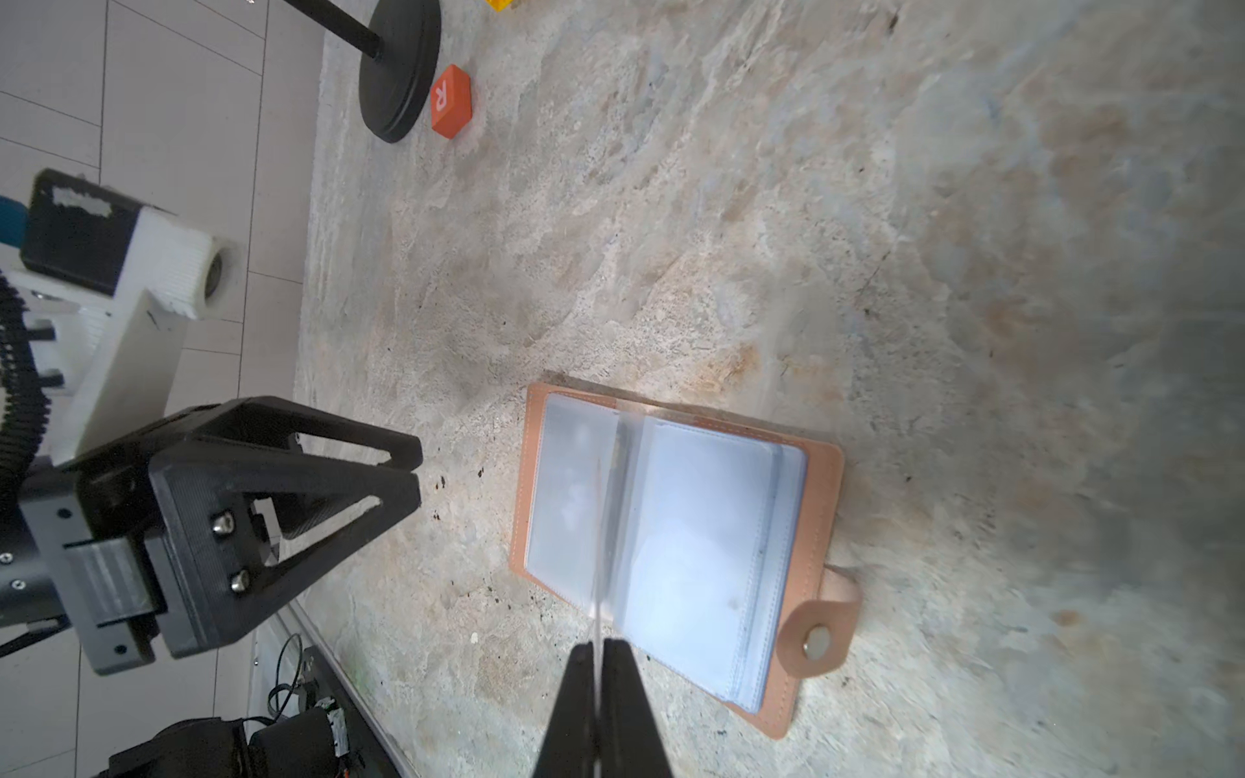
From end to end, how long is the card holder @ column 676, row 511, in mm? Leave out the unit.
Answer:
174
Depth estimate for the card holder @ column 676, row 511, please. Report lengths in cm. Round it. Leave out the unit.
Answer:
19
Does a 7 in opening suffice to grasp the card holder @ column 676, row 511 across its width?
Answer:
yes
